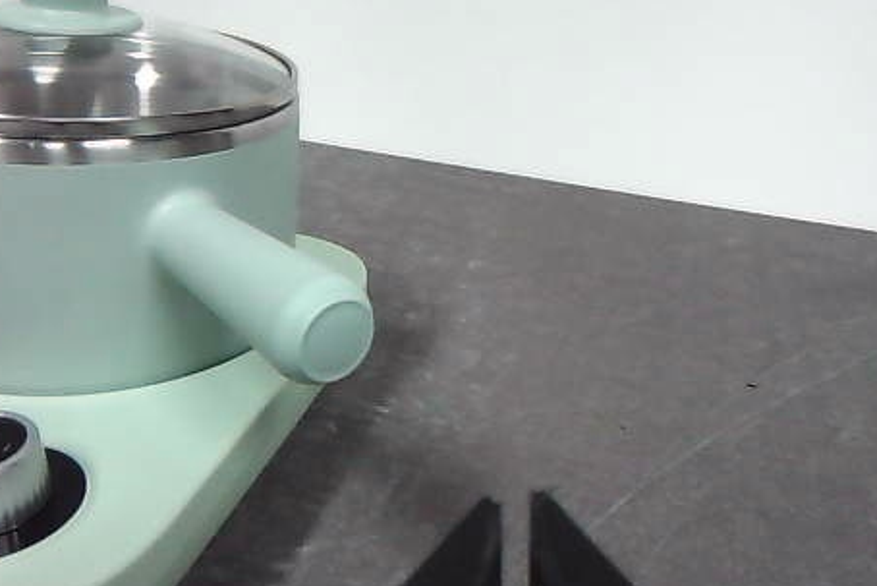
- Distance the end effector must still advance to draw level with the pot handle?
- 12.3 centimeters
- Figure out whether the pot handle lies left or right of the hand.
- left
